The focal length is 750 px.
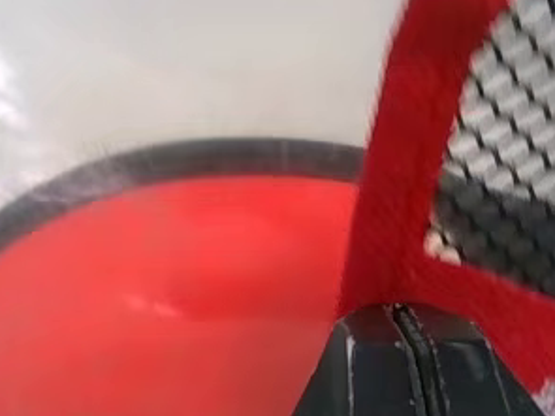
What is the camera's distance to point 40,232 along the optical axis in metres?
0.259

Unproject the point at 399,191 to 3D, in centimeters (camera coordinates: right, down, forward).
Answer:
(1.6, -0.2, 9.4)

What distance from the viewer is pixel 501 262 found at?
0.101 metres

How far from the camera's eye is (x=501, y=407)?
0.068 m

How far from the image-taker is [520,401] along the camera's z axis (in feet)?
0.228

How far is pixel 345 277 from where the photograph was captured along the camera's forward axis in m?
0.104

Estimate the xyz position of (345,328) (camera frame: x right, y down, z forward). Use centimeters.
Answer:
(0.8, 1.5, 8.9)

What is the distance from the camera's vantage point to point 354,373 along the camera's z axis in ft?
0.243

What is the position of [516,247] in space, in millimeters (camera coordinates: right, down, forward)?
(33, 5, 100)

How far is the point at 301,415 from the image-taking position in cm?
7.2

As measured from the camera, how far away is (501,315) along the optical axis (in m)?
0.104

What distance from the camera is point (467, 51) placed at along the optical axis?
3.38 inches
